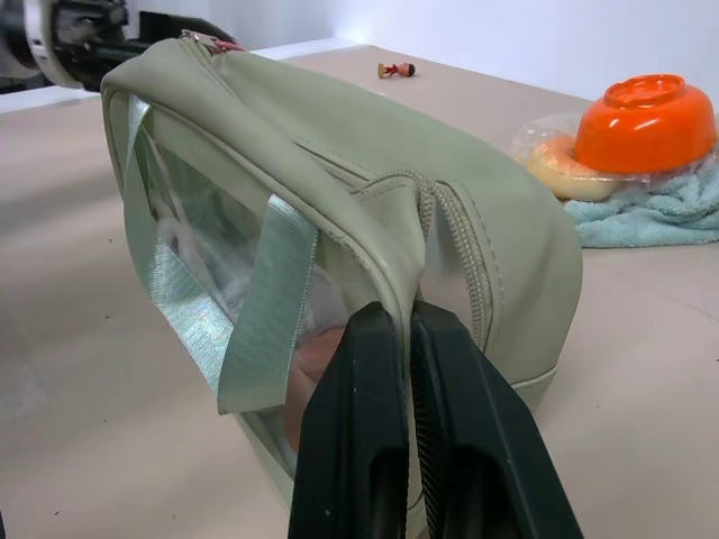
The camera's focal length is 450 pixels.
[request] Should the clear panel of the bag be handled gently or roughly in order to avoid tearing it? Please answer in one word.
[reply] Gently
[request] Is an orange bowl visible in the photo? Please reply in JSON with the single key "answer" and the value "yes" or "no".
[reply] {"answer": "yes"}
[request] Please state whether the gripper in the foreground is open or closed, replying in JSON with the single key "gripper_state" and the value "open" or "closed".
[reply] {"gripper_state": "closed"}
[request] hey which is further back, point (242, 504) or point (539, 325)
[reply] Point (242, 504).
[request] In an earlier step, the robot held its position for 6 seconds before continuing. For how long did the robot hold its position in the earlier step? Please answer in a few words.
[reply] 6 seconds
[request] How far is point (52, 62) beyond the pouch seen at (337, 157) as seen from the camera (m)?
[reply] Around 0.141 m.
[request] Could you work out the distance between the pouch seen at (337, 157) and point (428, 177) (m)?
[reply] Around 0.037 m.
